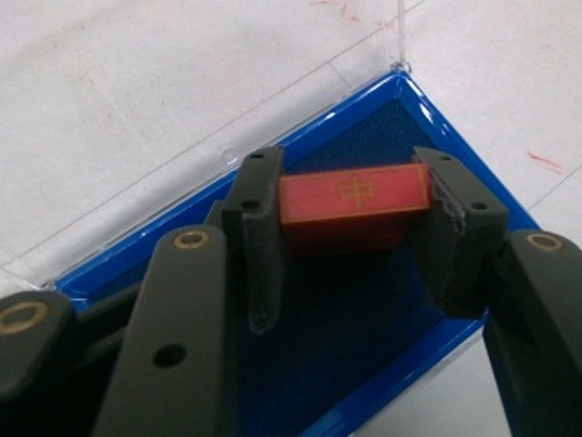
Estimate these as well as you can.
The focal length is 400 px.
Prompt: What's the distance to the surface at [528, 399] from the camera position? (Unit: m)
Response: approximately 0.063 m

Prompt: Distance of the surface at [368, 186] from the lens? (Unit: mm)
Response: approximately 93 mm

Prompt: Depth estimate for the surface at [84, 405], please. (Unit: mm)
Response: approximately 65 mm

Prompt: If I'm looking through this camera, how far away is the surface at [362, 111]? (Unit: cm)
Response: approximately 13.0 cm

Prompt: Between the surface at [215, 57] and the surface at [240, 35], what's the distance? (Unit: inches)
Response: approximately 0.5 in

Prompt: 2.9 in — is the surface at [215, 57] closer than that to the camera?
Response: no

